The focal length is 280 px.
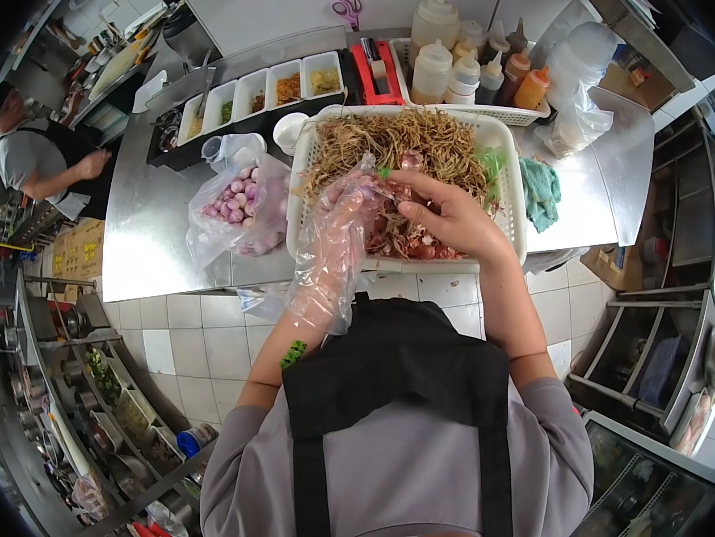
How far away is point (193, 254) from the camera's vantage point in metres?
0.324

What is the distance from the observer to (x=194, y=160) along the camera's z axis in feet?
1.706

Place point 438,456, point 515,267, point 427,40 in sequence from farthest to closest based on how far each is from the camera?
point 427,40 → point 515,267 → point 438,456

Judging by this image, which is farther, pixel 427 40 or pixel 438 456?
pixel 427 40

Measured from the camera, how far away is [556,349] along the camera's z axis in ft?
3.588

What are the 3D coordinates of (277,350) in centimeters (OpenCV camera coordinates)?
(-10.5, 10.7, 33.9)

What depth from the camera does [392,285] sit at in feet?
4.180

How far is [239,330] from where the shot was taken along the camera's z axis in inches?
55.59

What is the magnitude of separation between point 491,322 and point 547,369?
0.113 meters

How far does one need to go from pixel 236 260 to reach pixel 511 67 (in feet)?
2.113

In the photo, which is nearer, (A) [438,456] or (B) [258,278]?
(A) [438,456]

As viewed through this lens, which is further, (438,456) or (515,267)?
(515,267)

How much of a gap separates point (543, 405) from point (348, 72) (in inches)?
23.42

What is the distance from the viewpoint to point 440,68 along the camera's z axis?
0.353 meters

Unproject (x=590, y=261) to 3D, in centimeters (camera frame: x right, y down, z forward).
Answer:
(122.9, -4.6, 106.1)

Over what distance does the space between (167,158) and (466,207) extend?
61.1 centimetres

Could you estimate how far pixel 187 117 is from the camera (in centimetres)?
46.2

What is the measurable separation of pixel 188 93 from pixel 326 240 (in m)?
0.596

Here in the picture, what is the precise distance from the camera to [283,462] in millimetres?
180

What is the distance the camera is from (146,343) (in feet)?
4.544

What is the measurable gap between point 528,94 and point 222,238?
58.9cm

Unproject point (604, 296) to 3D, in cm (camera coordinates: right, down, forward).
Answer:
(132.7, 14.1, 101.5)

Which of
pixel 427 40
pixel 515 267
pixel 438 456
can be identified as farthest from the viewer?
pixel 427 40
